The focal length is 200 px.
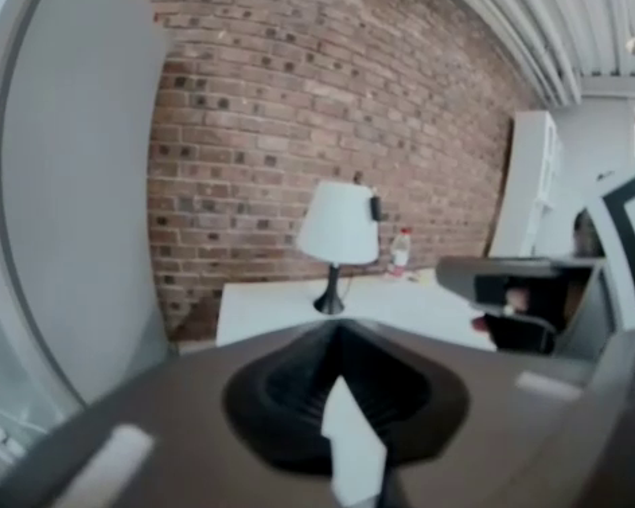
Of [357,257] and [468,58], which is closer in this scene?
[357,257]

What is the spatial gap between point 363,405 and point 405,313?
1.907ft

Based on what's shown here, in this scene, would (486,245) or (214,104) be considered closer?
(214,104)

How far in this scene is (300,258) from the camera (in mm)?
846

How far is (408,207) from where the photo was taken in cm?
93.1

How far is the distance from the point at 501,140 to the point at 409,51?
1043mm

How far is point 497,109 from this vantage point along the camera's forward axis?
883 millimetres

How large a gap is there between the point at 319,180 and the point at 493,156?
132.9 cm

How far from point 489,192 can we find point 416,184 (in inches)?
31.89

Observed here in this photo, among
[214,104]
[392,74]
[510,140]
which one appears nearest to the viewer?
[214,104]

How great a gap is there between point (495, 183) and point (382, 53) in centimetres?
127.4

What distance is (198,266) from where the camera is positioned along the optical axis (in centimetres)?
72.3

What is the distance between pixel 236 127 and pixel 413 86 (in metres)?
0.807

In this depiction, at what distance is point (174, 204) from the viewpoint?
61.1 cm

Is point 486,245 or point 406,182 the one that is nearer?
point 406,182

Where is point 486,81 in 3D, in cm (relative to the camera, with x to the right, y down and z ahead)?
(111.4, -110.6, 76.7)

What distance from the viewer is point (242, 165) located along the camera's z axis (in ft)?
2.073

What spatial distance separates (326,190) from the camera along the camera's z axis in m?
0.429

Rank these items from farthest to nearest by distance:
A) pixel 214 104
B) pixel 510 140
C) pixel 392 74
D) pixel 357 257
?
1. pixel 510 140
2. pixel 392 74
3. pixel 214 104
4. pixel 357 257

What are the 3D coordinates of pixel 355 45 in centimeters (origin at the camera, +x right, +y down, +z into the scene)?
(13.6, -82.1, 53.7)

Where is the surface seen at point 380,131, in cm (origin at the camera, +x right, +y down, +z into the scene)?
(26.0, -51.3, 72.4)

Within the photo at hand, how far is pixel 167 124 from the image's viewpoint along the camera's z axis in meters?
0.498

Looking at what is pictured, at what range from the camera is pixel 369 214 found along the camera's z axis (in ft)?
1.421
